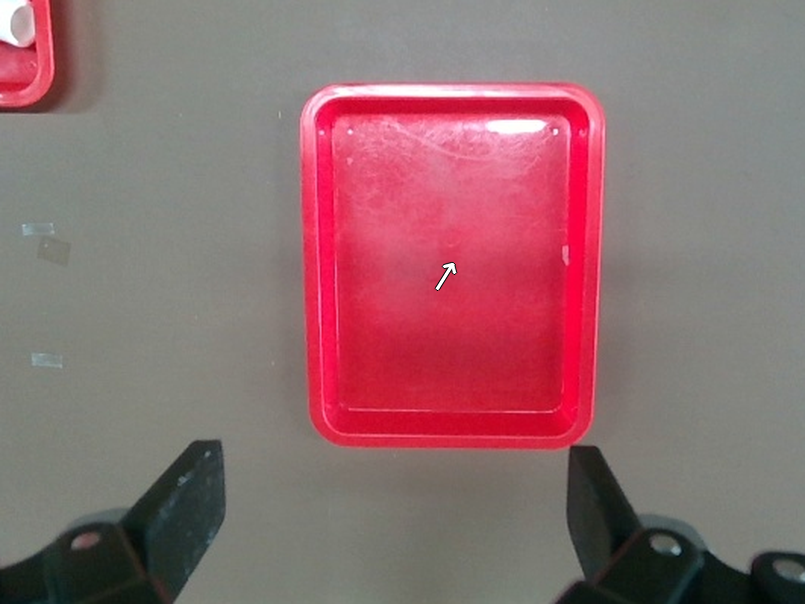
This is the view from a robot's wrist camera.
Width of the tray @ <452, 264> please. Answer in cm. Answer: 26.6
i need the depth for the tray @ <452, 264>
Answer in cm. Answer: 55.3
